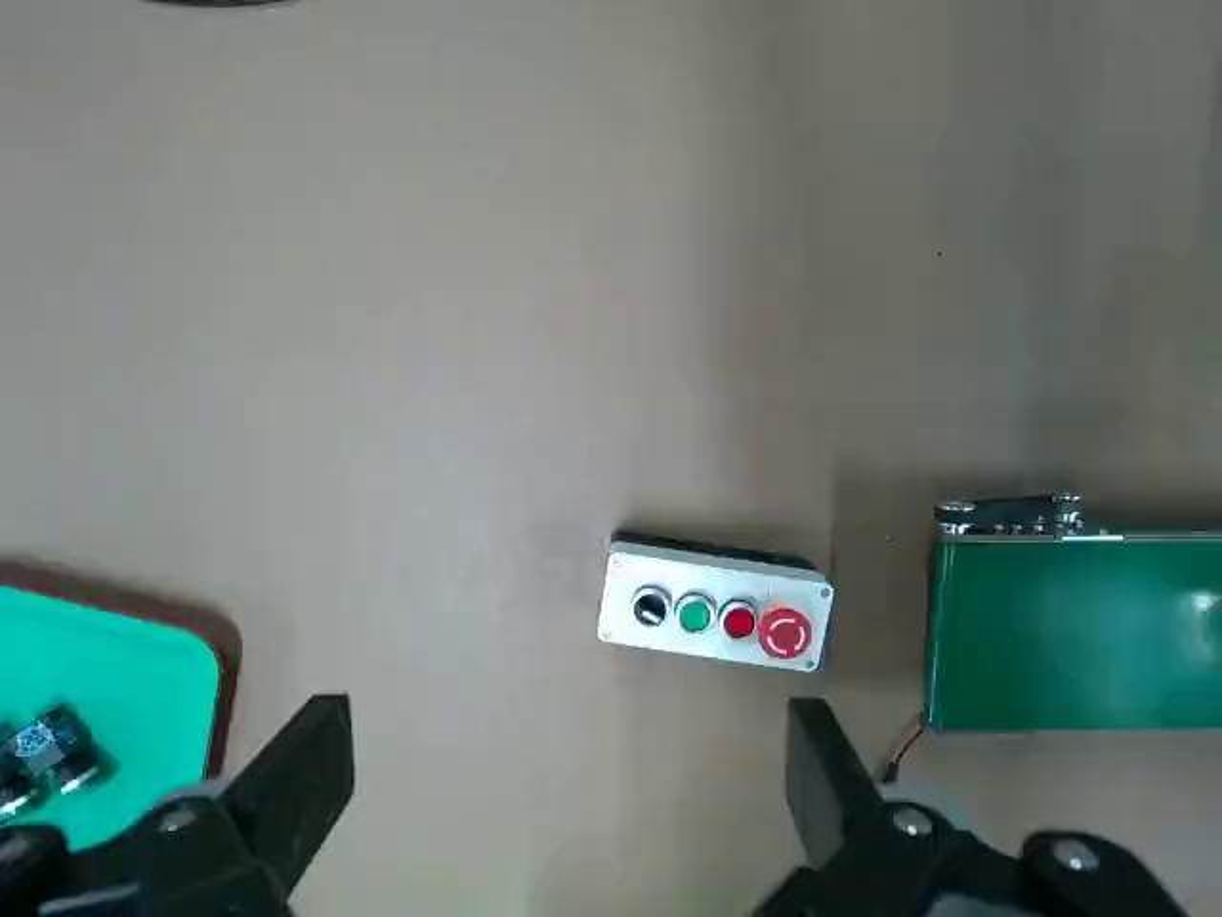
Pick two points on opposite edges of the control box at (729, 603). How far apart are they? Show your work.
Actual size: about 17.1 cm
Opposite edges: (603, 586), (828, 618)
Size in the image = sqrt((828 - 603)^2 + (618 - 586)^2) = 227 px
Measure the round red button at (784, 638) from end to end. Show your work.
Actual size: about 3.7 cm
Opposite edges: (784, 608), (784, 658)
Size in the image = 658 - 608 = 50 px
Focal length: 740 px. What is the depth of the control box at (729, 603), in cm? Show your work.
Distance from the camera = focal length * actual size / size in the image = 740 * 17.1 / 227 = 55.7 cm
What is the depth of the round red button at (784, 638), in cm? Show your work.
Distance from the camera = focal length * actual size / size in the image = 740 * 3.7 / 50 = 54.8 cm
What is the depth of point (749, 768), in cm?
65.2
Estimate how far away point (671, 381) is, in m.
0.594
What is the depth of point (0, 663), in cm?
63.5
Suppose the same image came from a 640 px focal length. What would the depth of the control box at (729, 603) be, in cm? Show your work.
Distance from the camera = focal length * actual size / size in the image = 640 * 17.1 / 227 = 48.2 cm
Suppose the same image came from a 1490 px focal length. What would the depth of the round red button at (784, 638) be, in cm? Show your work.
Distance from the camera = focal length * actual size / size in the image = 1490 * 3.7 / 50 = 110.3 cm
